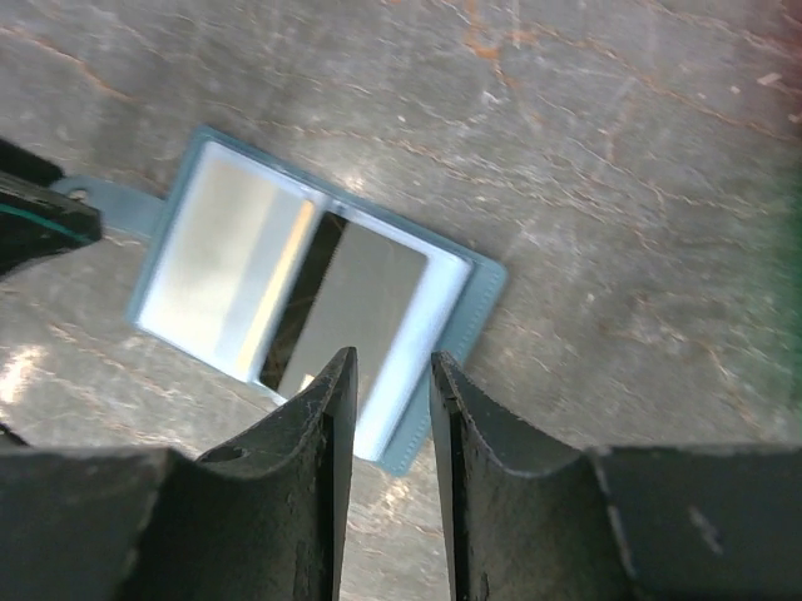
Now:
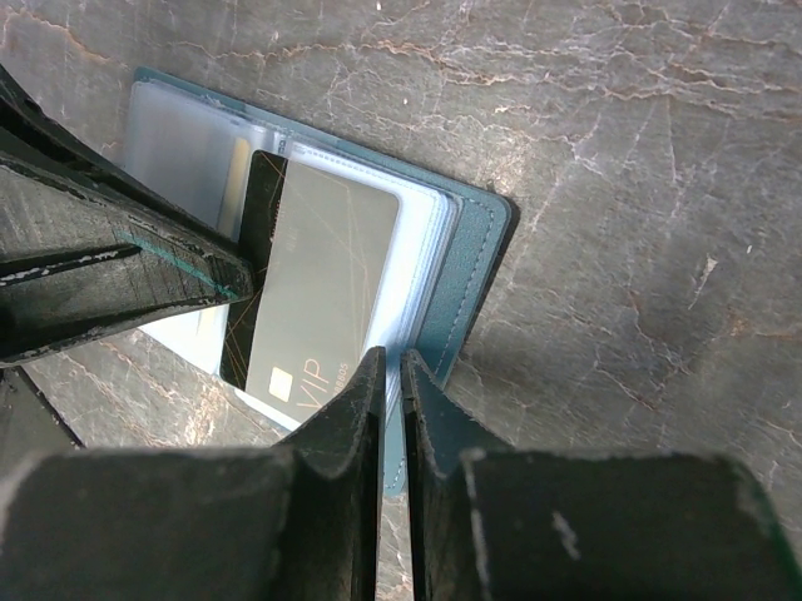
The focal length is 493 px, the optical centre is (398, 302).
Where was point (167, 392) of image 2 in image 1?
[165, 391]
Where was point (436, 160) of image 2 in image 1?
[436, 224]
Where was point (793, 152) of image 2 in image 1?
[628, 243]
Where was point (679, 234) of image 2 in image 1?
[576, 281]
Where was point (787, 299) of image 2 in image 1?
[624, 317]
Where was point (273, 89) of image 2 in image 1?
[309, 156]
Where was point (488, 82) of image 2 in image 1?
[474, 181]
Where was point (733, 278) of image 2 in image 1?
[601, 305]
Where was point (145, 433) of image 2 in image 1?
[132, 432]
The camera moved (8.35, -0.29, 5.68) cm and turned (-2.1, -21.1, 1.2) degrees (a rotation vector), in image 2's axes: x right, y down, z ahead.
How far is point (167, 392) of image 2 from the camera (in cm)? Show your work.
Same point in image 1: (165, 391)
Lens distortion: small
Corrected for the turn = (165, 391) rotated by (2.1, 21.1, -1.2) degrees = (364, 368)
Shift in x = 364 - 167 = 197 px
Pixels from centre = 364 - 398 = -34 px
Depth = (focal length * move right - pixels from centre * move ahead) / shift = (493 * 8.35 - (-34) * 5.68) / 197 = (4116.55 - (-193.12)) / 197 = 4309.67 / 197 = 21.9 cm
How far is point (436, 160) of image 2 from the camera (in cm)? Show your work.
Same point in image 1: (436, 224)
Lens distortion: small
Corrected for the turn = (436, 224) rotated by (2.1, 21.1, -1.2) degrees = (632, 193)
Shift in x = 632 - 436 = 196 px
Pixels from centre = 632 - 398 = 234 px
Depth = (focal length * move right - pixels from centre * move ahead) / shift = (493 * 8.35 - 234 * 5.68) / 196 = (4116.55 - 1329.12) / 196 = 2787.43 / 196 = 14.2 cm
